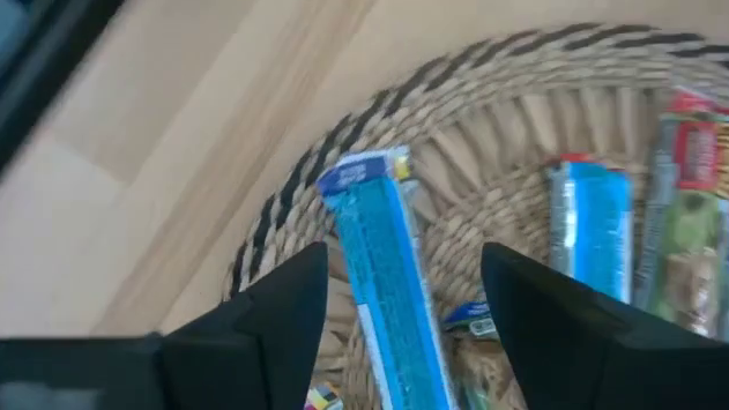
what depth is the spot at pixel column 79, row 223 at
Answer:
Approx. 5.7 inches.
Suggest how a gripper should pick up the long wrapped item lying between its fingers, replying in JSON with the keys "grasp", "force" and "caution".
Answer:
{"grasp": "close the fingers across its narrow sides, near the middle", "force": "gentle", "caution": "avoid crushing the contents or tearing the wrapper"}
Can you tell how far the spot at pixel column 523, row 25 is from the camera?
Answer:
Approx. 6.7 inches.
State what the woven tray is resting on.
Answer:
The woven tray is on a light wooden surface.
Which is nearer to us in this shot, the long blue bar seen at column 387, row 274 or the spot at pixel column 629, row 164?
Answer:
The long blue bar seen at column 387, row 274.
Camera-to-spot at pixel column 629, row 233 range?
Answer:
Approx. 6.2 inches.
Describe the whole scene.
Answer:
Two dark gripper fingers reach over a round woven tray with a black-and-tan patterned rim, which sits on a light wooden surface. Several shiny wrapped items lie on the tray, including blue ones and a green and red one at the right. A dark, blurry object cuts across the top left corner.
